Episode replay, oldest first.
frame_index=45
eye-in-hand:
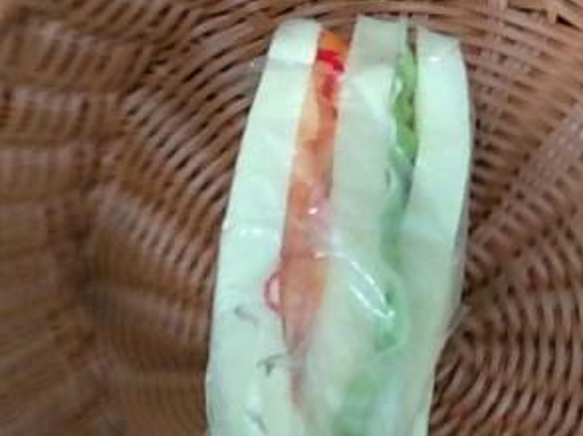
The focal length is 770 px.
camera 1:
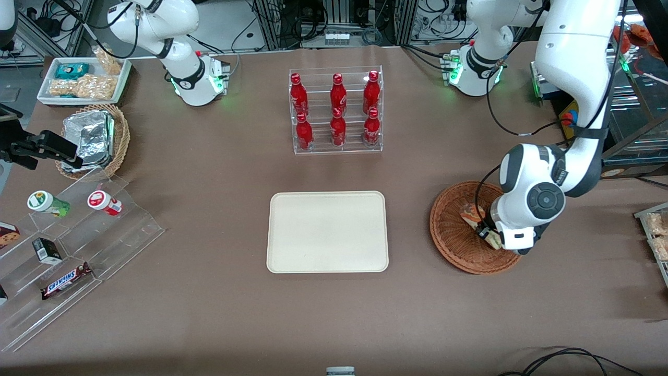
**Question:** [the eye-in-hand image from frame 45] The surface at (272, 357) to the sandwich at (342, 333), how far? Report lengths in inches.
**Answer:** roughly 0.5 inches

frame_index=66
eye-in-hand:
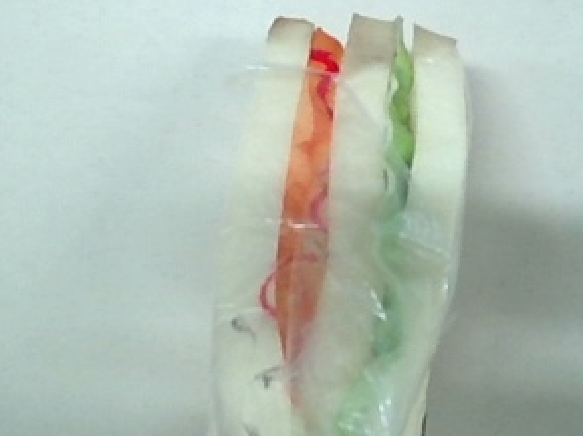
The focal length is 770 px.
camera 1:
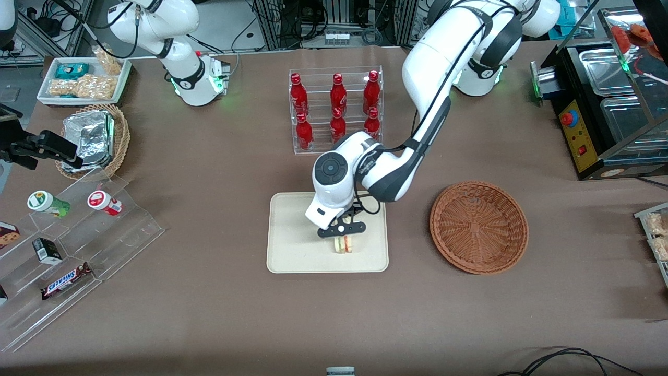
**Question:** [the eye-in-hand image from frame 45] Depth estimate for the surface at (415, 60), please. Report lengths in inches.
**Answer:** roughly 5.8 inches

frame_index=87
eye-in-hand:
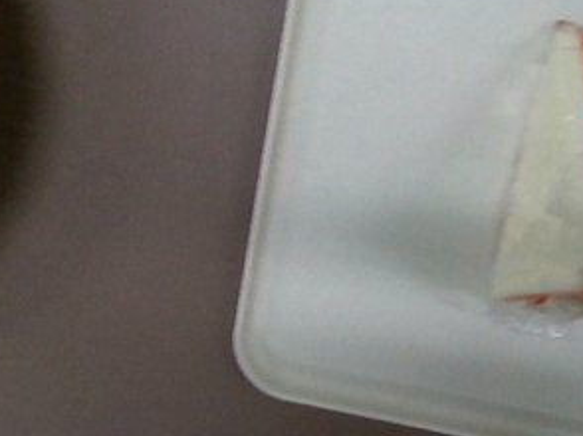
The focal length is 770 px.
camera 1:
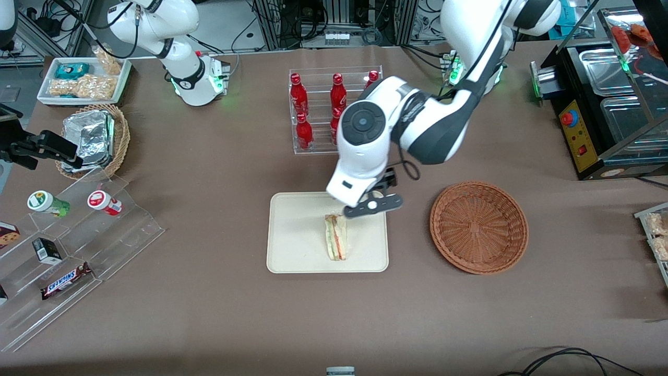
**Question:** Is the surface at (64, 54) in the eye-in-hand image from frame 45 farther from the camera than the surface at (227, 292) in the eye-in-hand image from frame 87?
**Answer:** no

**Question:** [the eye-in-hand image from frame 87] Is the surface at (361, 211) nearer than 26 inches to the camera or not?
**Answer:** yes

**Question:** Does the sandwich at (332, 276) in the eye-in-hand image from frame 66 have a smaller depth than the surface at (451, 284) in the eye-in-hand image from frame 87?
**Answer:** yes

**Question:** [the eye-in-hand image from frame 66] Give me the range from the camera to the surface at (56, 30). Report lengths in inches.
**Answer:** roughly 9.3 inches

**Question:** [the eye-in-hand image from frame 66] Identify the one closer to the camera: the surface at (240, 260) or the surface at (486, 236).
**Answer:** the surface at (240, 260)

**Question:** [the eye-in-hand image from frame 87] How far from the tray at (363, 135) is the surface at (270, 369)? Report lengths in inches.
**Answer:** roughly 5.5 inches

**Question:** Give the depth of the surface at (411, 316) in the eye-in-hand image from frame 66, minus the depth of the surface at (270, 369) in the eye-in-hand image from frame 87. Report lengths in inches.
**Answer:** -11.7 inches

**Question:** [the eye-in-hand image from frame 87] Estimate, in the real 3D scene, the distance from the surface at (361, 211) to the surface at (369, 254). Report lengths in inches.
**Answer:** roughly 0.9 inches

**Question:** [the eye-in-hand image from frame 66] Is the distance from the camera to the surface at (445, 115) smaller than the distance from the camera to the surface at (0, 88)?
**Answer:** yes

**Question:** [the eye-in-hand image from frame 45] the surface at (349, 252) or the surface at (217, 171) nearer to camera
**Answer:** the surface at (349, 252)

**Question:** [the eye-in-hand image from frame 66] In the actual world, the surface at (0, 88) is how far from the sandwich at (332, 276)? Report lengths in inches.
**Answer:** roughly 5.9 inches

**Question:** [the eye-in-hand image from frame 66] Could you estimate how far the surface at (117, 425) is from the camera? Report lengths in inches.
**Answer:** roughly 10.0 inches

